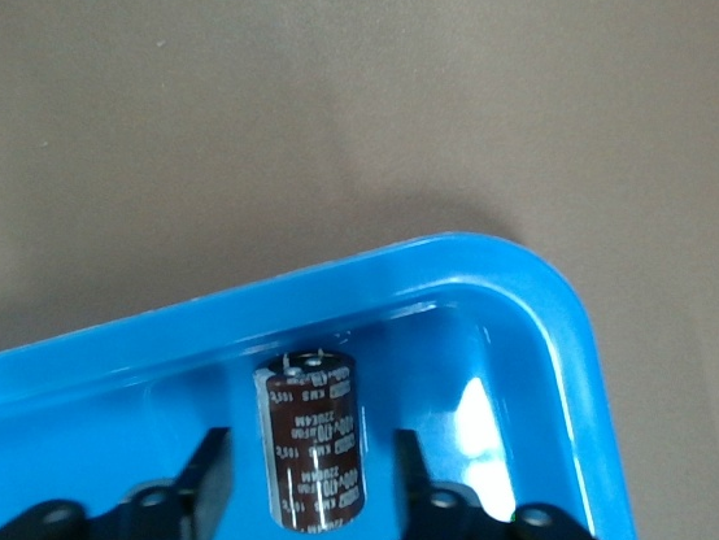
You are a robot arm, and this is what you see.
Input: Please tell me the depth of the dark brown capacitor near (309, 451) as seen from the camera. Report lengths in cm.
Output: Looks like 13.5 centimetres.
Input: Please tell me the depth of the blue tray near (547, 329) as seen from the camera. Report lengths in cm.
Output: Looks like 12.7 centimetres.
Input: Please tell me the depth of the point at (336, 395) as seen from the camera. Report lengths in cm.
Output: Looks like 13.6 centimetres.
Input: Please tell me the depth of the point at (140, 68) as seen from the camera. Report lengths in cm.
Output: Looks like 15.5 centimetres.
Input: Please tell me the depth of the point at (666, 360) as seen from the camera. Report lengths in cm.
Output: Looks like 16.2 centimetres.
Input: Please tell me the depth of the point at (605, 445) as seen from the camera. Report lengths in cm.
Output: Looks like 13.0 centimetres.
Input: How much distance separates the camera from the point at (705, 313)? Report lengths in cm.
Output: It's 16.0 centimetres away.
